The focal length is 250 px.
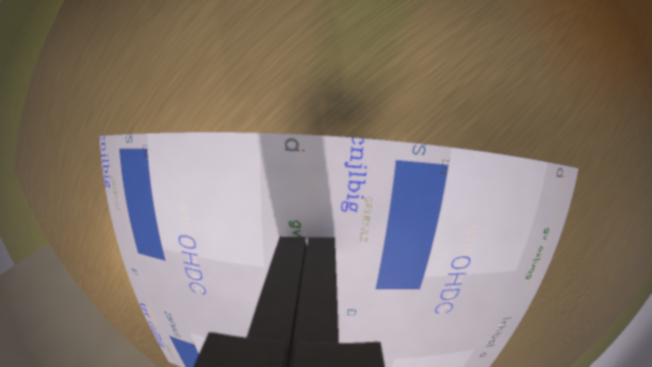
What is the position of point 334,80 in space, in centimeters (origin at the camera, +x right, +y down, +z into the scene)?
(0.4, -4.3, 9.7)

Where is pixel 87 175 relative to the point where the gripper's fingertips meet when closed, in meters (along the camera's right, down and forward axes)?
(-0.156, -0.034, 0.001)

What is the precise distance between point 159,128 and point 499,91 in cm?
16.8

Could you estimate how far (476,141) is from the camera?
0.328 feet

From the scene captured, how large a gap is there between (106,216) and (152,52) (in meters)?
0.112

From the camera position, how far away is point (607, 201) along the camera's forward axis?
0.333 feet

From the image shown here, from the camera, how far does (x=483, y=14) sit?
0.083 metres

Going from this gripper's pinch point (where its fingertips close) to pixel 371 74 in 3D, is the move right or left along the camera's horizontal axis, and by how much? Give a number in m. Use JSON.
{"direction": "right", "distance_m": 0.027}

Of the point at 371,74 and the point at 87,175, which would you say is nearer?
the point at 371,74

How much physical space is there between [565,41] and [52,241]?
0.447m

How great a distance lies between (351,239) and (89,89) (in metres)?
0.185

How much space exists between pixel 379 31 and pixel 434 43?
25 mm

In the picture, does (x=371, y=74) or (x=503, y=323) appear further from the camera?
(x=503, y=323)

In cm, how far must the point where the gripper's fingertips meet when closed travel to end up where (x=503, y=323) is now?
15.8

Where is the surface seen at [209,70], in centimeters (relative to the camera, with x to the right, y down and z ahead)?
(-5.3, -5.1, 9.7)

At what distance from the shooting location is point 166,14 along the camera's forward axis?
0.089 meters

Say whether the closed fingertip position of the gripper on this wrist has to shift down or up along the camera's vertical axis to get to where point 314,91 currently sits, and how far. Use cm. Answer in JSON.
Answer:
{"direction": "up", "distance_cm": 6.7}

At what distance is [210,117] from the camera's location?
0.103m

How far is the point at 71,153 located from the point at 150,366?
1.630ft

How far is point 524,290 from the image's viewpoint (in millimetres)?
122

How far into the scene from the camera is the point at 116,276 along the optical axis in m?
0.138

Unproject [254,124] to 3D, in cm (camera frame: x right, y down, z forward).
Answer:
(-3.1, -2.5, 10.4)

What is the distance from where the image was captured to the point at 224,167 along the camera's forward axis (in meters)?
0.109

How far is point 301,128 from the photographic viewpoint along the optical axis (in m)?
0.103
